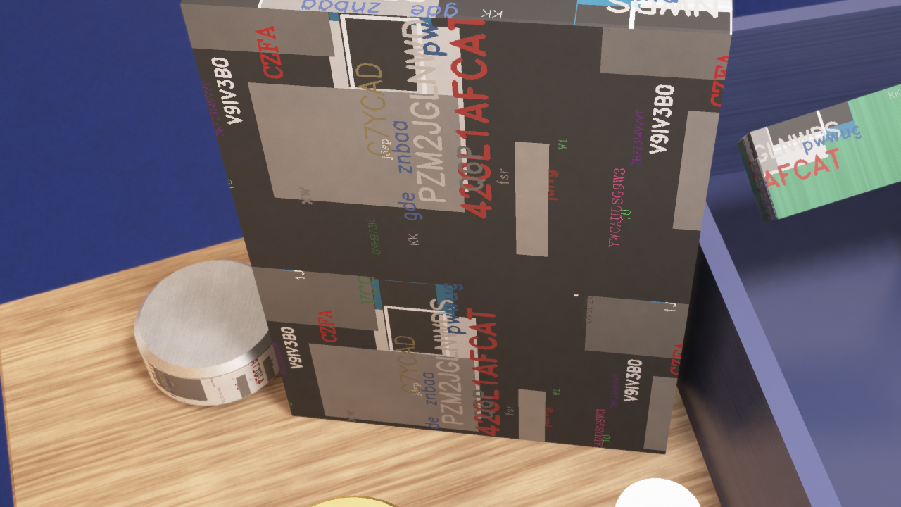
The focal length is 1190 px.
Measured from the camera, the box at pixel (471,203) is 0.51 m away.
As far as I can tell, the surface at (317,311) is 0.59 m from the camera.
Between the surface at (659,439) and the surface at (165,251), the one that comes first in depth is the surface at (659,439).
Of the two, the surface at (787,116) and the surface at (13,79), the farther is the surface at (13,79).
The distance from the surface at (787,116) to the surface at (659,439) is 0.24 m.
The real-world distance between the can at pixel (206,334) and the box at pixel (471,203) is approximately 0.22 m.
Looking through the camera, the can at pixel (206,334) is about 0.66 m away.
